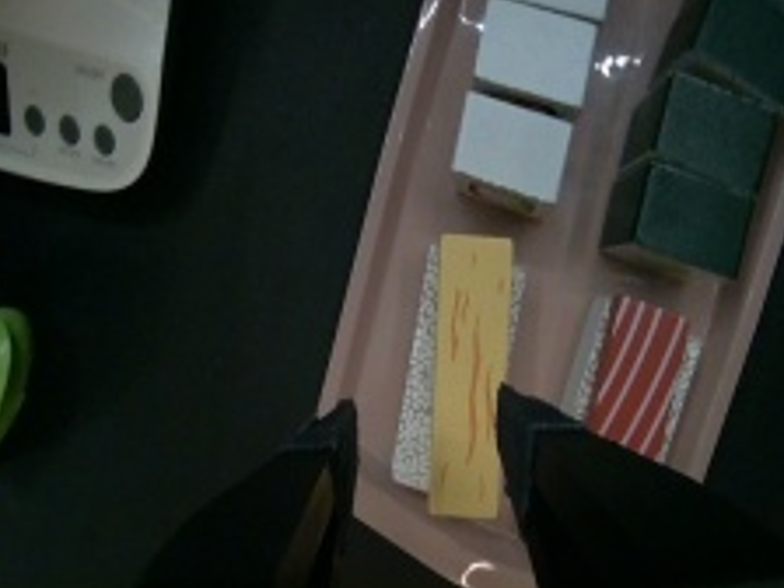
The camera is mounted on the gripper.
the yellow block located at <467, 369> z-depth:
19.9 cm
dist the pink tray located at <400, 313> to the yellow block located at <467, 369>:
4.2 cm
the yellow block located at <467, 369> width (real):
2.4 cm
